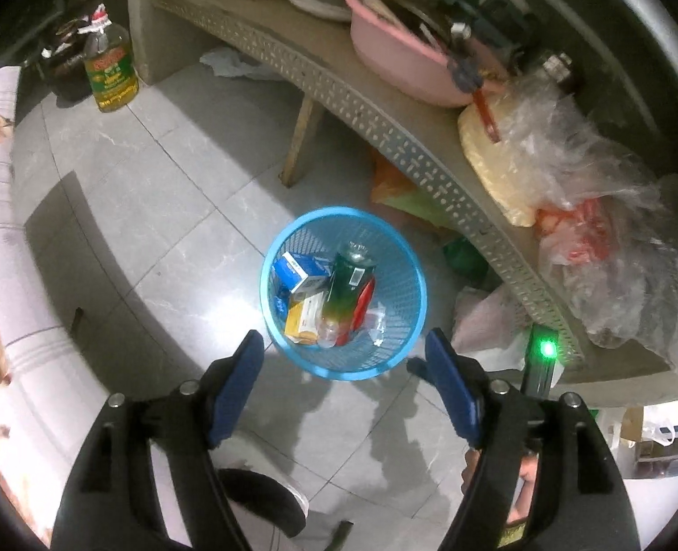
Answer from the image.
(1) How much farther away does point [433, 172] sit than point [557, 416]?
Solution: About 25.2 cm.
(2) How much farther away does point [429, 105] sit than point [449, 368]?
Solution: About 22.9 cm.
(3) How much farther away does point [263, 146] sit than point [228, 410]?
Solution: About 56.0 cm.
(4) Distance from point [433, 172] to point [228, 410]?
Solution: About 33.0 cm.
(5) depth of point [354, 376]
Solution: About 36.2 cm.
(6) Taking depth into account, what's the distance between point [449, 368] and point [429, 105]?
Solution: About 36.7 cm.
